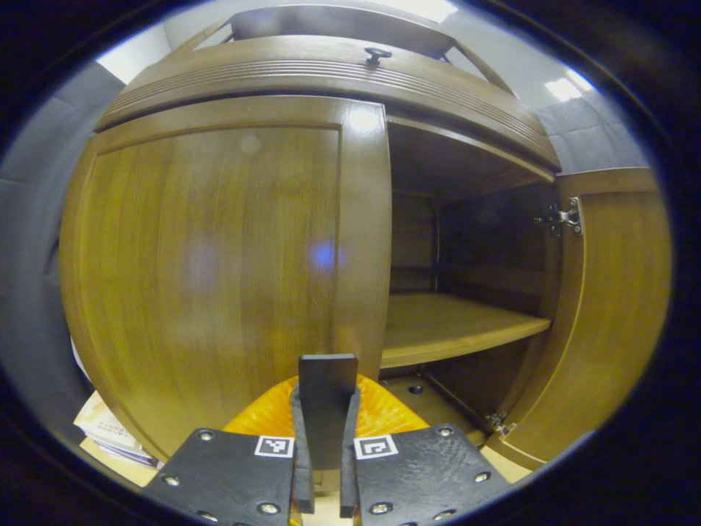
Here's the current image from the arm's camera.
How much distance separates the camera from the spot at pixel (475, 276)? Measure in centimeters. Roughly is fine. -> roughly 42 centimeters
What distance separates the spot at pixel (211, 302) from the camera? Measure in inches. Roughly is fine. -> roughly 5 inches
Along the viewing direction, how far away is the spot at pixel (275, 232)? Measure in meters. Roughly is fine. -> roughly 0.13 meters
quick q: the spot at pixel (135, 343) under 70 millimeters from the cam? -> no
